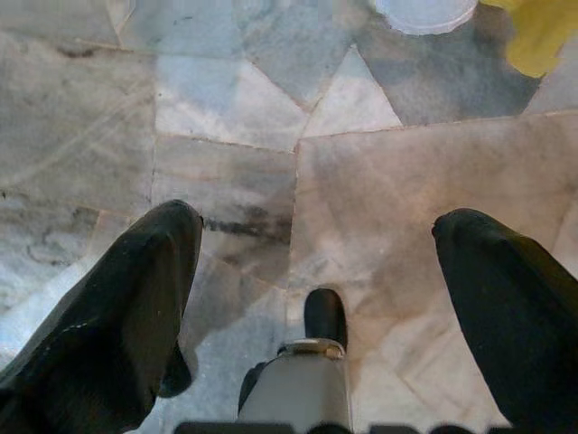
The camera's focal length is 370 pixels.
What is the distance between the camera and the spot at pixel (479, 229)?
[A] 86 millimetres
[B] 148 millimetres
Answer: [A]
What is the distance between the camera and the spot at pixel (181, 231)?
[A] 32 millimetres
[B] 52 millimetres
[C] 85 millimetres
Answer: [C]
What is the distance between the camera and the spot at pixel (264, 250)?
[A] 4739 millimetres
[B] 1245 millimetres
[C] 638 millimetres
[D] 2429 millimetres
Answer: [C]
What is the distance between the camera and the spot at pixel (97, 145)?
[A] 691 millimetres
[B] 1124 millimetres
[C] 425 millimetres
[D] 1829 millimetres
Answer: [A]
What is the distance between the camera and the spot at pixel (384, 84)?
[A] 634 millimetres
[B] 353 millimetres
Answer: [A]
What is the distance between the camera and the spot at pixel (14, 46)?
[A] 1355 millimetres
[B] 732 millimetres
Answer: [B]
